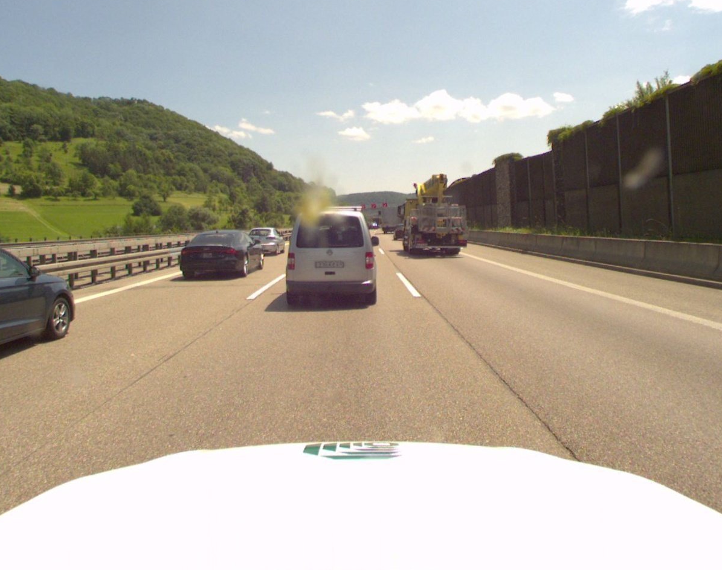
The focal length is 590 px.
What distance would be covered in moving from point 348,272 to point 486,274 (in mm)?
7778

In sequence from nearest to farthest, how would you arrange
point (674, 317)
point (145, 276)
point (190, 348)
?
1. point (190, 348)
2. point (674, 317)
3. point (145, 276)

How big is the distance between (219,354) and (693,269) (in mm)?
12601

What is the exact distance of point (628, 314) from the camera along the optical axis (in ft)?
32.0

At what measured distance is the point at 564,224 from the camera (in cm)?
2983

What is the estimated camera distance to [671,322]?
29.5ft

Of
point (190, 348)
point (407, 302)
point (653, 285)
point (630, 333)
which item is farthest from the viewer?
point (653, 285)

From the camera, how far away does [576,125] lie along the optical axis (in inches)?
1060

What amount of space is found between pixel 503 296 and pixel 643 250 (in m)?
7.61

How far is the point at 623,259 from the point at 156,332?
49.0 ft

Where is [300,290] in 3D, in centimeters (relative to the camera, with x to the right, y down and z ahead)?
(-111, 6, 1051)

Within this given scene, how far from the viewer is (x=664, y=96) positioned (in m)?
19.1

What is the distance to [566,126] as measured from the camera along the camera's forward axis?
29.2 meters

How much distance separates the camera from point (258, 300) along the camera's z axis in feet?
39.4

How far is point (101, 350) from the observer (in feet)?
23.9

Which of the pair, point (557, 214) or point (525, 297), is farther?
point (557, 214)

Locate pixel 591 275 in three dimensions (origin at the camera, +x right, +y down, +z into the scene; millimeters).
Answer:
(6439, -342, 16730)

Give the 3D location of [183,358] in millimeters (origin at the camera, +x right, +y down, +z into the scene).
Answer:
(-2053, 817, 6820)

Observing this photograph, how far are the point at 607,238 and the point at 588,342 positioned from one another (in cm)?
1374

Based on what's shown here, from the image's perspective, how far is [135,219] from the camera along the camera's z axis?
77109 mm

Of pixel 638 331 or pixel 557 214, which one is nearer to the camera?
pixel 638 331

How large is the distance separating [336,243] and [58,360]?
17.0ft
